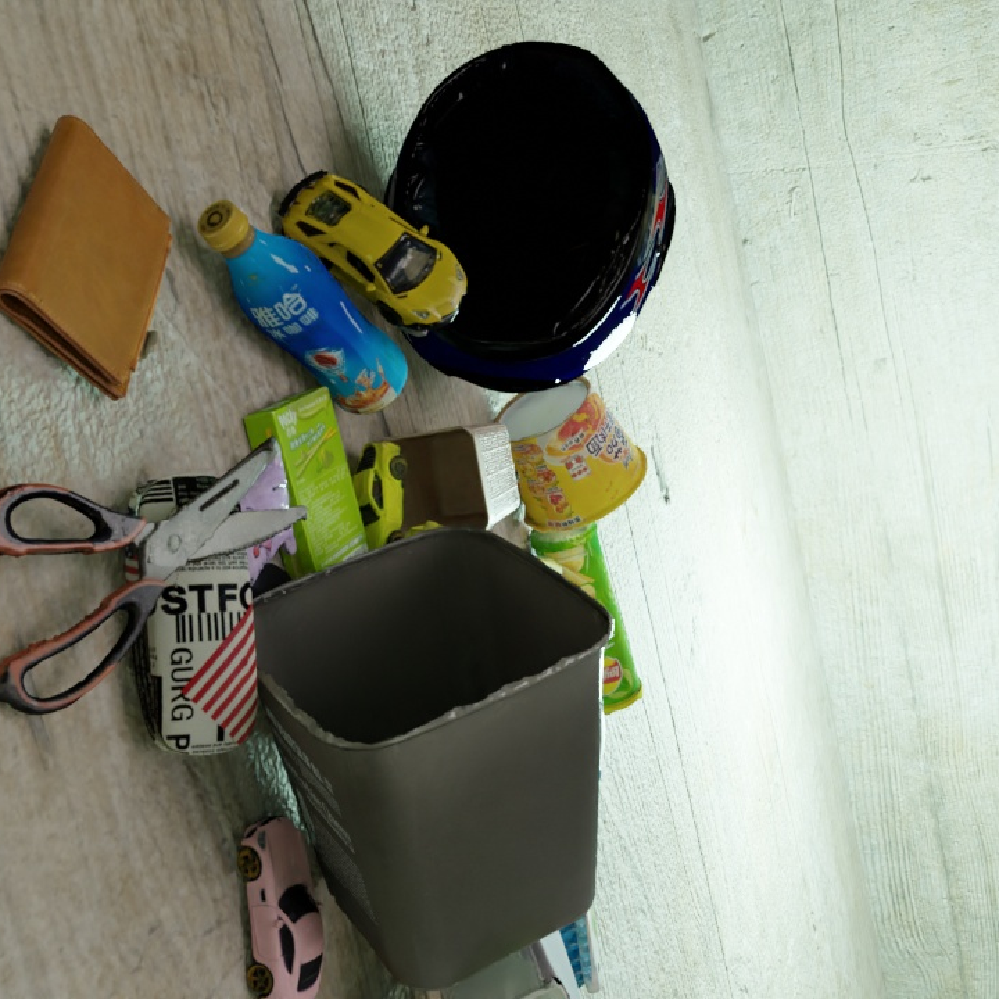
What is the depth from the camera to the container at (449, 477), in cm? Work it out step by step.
Opposite edges: (404, 478), (516, 478)
Real span across the view ~ 9.5 cm
Span in pixels = 516 - 404 = 112 px
Focal length ~ 1270 px
Distance from the camera = focal length * real span / span in pixels = 1270 * 9.5 / 112 = 107.7 cm
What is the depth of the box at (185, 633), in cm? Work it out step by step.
Opposite edges: (189, 476), (197, 756)
Real span across the view ~ 16.5 cm
Span in pixels = sqrt((197 - 189)**2 + (756 - 476)**2) = 280 px
Distance from the camera = focal length * real span / span in pixels = 1270 * 16.5 / 280 = 74.8 cm
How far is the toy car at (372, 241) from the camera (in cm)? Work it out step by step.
Opposite edges: (297, 183), (456, 316)
Real span across the view ~ 15.2 cm
Span in pixels = sqrt((456 - 297)**2 + (316 - 183)**2) = 207 px
Distance from the camera = focal length * real span / span in pixels = 1270 * 15.2 / 207 = 93.3 cm
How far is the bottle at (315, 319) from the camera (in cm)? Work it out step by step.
Opposite edges: (203, 210), (394, 400)
Real span across the view ~ 19.1 cm
Span in pixels = sqrt((394 - 203)**2 + (400 - 210)**2) = 269 px
Distance from the camera = focal length * real span / span in pixels = 1270 * 19.1 / 269 = 90.2 cm
